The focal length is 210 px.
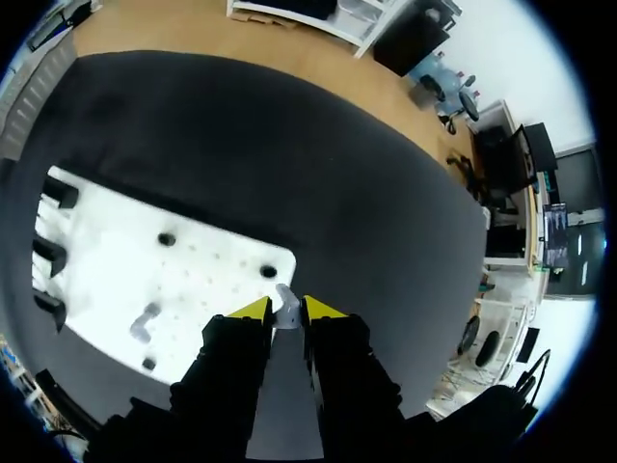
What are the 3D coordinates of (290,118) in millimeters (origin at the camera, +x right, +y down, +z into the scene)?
(-4, -101, 174)

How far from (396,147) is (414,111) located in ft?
5.264

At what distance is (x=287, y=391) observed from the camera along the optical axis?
6.14 inches

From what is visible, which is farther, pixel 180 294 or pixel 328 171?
pixel 328 171

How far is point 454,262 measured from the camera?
0.757 feet

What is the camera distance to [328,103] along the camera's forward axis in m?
0.187

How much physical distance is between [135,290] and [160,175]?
0.098 metres

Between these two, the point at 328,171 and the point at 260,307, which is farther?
the point at 328,171

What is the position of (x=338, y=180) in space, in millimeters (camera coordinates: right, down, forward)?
(40, -41, 182)

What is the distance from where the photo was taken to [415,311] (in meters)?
0.203

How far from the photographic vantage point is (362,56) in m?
1.192

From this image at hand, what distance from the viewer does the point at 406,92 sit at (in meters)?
1.283

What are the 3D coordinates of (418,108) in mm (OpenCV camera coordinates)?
(1061, -1001, 1300)

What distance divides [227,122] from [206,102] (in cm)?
3.3

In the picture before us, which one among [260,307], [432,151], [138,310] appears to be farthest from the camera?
[432,151]

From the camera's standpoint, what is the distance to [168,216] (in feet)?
0.442

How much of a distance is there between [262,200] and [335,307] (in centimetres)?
11.5

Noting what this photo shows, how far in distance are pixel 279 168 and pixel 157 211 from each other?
10.6 cm

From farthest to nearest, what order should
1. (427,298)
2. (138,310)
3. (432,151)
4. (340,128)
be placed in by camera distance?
(432,151)
(427,298)
(340,128)
(138,310)

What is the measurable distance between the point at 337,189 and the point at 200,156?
124 millimetres

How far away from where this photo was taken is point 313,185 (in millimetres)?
175

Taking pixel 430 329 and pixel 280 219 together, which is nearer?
pixel 280 219

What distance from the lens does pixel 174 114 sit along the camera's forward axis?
14.4 centimetres
